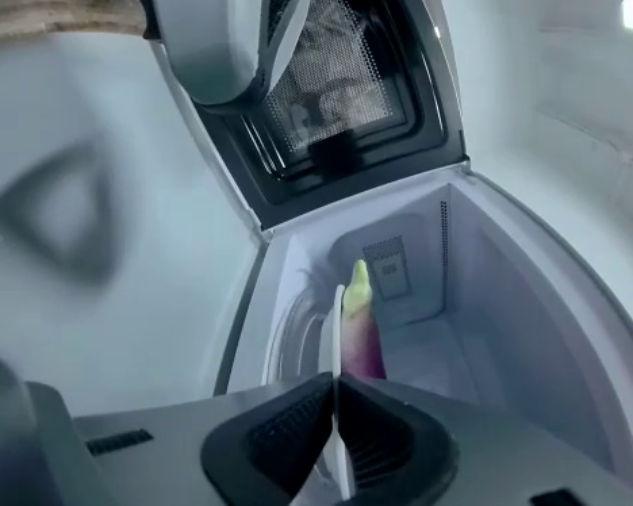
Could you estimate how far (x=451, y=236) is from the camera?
21.2cm

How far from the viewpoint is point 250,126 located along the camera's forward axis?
0.632 ft

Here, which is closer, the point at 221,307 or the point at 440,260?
the point at 221,307

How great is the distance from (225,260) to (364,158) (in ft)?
0.541

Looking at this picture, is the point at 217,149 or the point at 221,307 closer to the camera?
the point at 221,307

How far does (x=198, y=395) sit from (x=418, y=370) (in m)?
0.329

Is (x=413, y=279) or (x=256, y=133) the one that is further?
(x=413, y=279)

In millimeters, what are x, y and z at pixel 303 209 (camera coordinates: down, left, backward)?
(-48, 14, -224)

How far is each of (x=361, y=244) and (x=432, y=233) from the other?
0.288 ft

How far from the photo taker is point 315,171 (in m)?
0.208

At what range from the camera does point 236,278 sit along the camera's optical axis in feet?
0.632

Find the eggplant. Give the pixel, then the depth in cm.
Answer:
(359, 319), 14.8 cm

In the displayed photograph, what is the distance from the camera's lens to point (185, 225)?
158 millimetres

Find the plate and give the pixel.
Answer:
(333, 340)

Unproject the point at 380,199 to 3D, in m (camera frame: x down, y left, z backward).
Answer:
(-0.056, -0.065, -0.204)

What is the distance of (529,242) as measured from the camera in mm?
91

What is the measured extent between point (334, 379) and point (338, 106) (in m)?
0.229

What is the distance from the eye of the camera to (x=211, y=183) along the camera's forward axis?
0.203 m

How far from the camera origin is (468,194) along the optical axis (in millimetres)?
151
